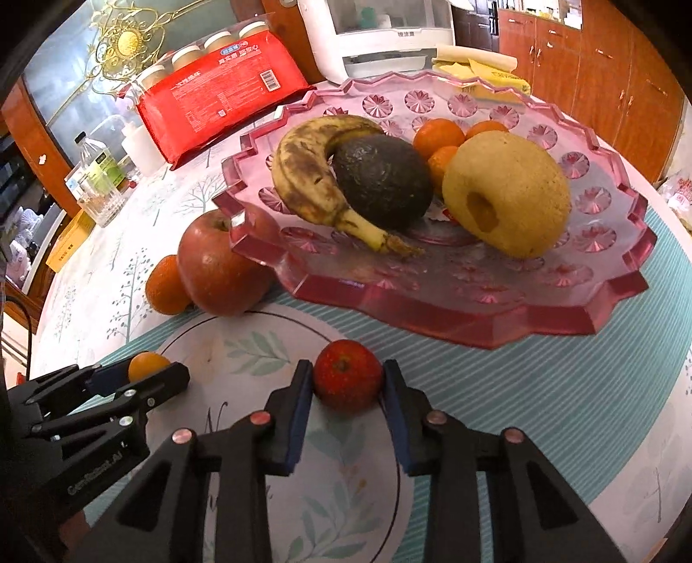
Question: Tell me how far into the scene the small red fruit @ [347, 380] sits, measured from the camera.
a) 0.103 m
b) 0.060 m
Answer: a)

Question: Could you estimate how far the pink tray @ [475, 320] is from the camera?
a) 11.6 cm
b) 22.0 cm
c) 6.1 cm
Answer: c)

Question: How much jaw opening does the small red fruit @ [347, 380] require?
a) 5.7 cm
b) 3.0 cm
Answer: b)

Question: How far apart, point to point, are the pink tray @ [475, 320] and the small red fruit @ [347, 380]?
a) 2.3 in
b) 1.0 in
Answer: a)

